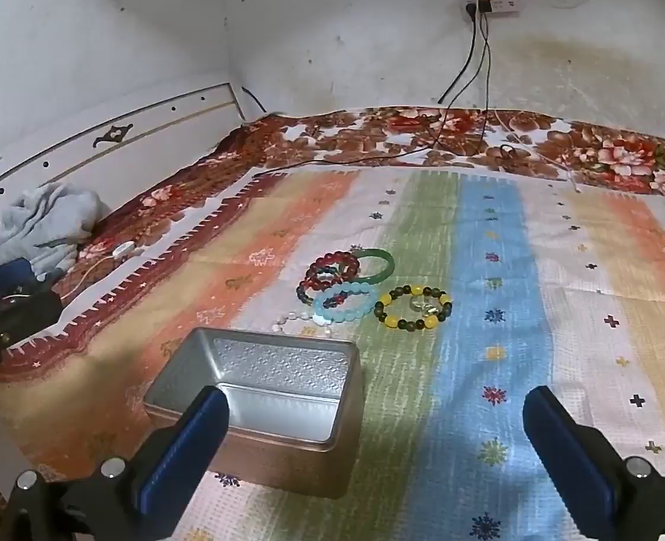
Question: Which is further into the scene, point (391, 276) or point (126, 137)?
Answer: Point (126, 137).

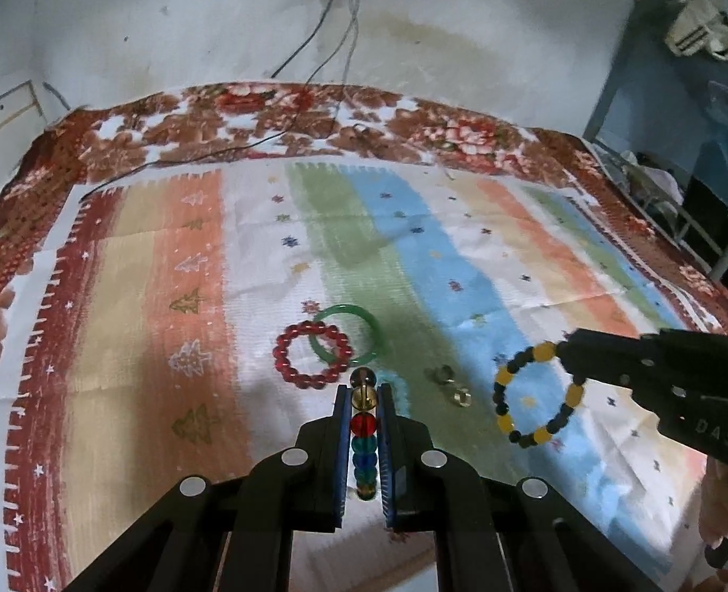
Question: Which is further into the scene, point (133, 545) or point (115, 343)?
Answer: Point (115, 343).

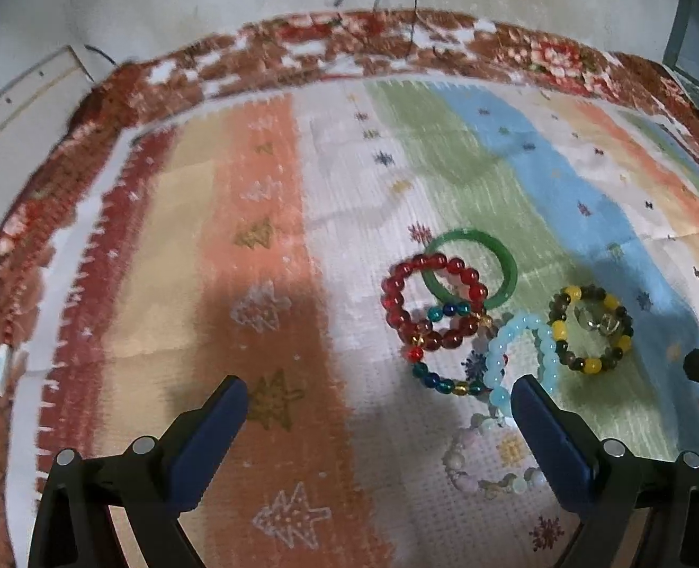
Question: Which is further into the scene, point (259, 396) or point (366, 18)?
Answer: Point (366, 18).

